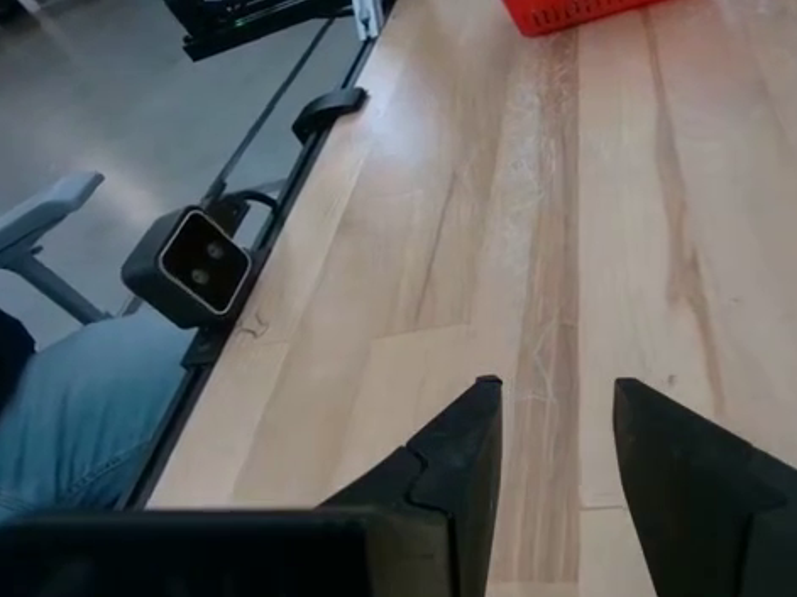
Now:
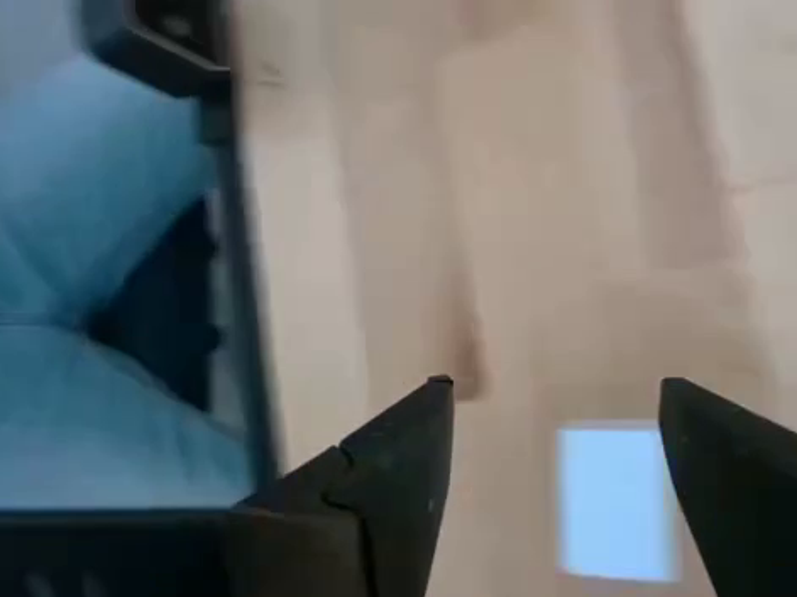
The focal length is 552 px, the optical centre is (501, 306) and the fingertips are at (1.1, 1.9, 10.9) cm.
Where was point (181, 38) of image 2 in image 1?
[197, 285]
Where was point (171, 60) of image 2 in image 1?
[185, 299]
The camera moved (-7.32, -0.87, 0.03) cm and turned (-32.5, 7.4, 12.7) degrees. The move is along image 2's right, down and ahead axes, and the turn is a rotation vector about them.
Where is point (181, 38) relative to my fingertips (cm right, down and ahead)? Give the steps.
Same point in image 1: (197, 285)
Lens distortion: small
Corrected for the turn = (197, 285) rotated by (32.5, -7.4, -12.7) degrees = (-8, 13)
Parallax in x = -8 − 181 = -189 px
Pixels from centre = -8 − 501 = -509 px
Depth = (focal length × move right − pixels from centre × move ahead) / parallax = (552 × (-7.32) − (-509) × 0.03) / (-189) = (-4040.64 − (-15.27)) / (-189) = -4025.37 / (-189) = 21.3 cm
Right of the camera ≈ -12.5 cm
Down from the camera ≈ -10.5 cm
From the fingertips = (right, down, depth) − fingertips = (-12.5, -10.5, 21.3) − (1.1, 1.9, 10.9) = (-13.6, -12.4, 10.4) cm
Between the fingers? no
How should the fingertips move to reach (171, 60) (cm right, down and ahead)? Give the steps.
Same point in image 1: (185, 299)
Lens distortion: small
Corrected for the turn = (185, 299) rotated by (32.5, -7.4, -12.7) degrees = (-12, 36)
Parallax in x = -12 − 171 = -183 px
Pixels from centre = -12 − 501 = -513 px
Depth = (focal length × move right − pixels from centre × move ahead) / parallax = (552 × (-7.32) − (-513) × 0.03) / (-183) = (-4040.64 − (-15.39)) / (-183) = -4025.25 / (-183) = 22.0 cm
Right of the camera ≈ -13.3 cm
Down from the camera ≈ -10.0 cm
From the fingertips = (right, down, depth) − fingertips = (-13.3, -10.0, 22.0) − (1.1, 1.9, 10.9) = (-14.4, -11.9, 11.1) cm
Between the fingers? no
